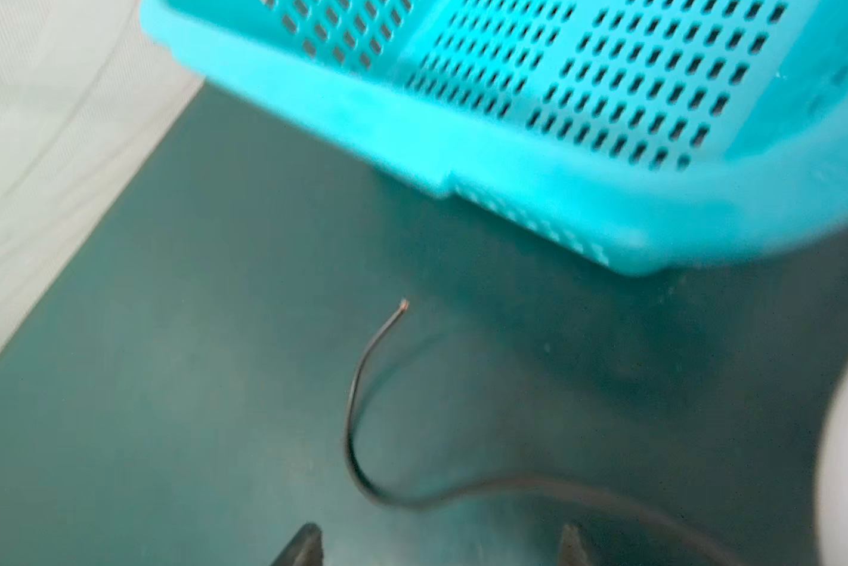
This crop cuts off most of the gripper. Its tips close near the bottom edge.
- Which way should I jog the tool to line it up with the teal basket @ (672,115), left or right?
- Right.
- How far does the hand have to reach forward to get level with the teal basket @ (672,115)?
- Approximately 128 mm.
